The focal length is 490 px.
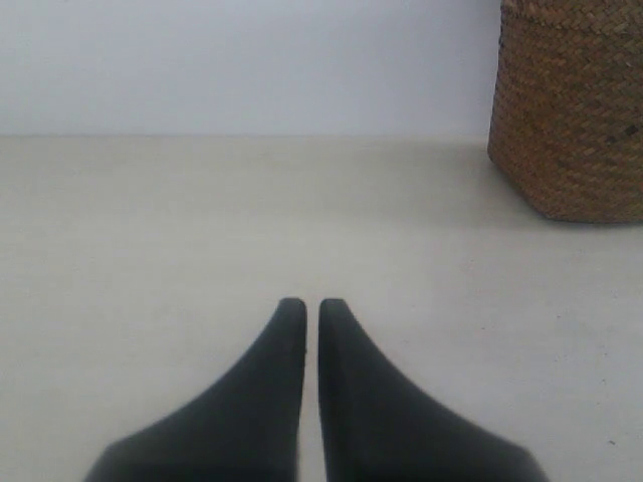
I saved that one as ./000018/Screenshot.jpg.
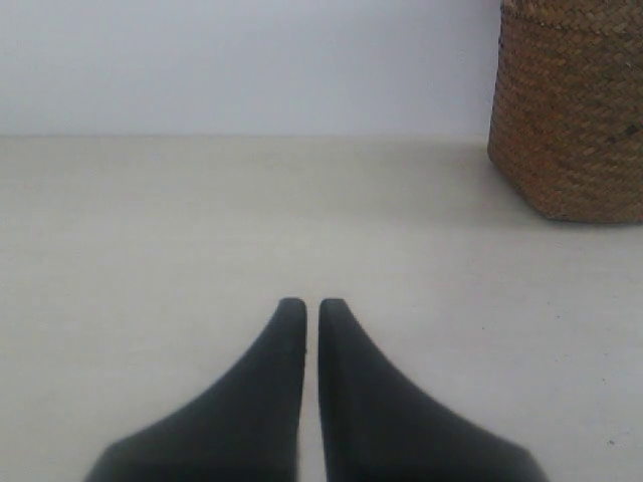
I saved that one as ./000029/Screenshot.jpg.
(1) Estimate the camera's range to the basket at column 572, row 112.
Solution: Looks like 16.9 inches.
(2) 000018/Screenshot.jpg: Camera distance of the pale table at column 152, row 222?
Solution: The camera is 19.2 inches from the pale table at column 152, row 222.
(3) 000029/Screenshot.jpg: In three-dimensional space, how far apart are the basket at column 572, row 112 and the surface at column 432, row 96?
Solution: Close to 8.4 inches.
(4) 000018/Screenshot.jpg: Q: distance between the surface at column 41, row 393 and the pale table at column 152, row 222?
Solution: They're about 7.9 inches apart.
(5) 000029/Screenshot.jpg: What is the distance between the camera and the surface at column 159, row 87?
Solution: It's 23.9 inches away.
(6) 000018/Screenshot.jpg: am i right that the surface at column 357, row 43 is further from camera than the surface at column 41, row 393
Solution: Yes.
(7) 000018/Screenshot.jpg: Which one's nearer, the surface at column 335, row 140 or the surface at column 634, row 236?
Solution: The surface at column 634, row 236 is closer to the camera.
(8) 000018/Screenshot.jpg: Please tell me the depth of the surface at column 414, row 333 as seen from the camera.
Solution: Roughly 14.4 inches.
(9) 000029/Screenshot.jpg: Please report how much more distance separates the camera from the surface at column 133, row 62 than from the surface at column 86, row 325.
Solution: 8.5 inches.
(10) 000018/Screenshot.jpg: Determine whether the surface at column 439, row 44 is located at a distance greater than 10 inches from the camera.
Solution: Yes.
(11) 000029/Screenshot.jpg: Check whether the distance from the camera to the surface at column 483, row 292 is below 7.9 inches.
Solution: No.
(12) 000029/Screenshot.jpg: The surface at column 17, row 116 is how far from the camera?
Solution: About 25.0 inches.
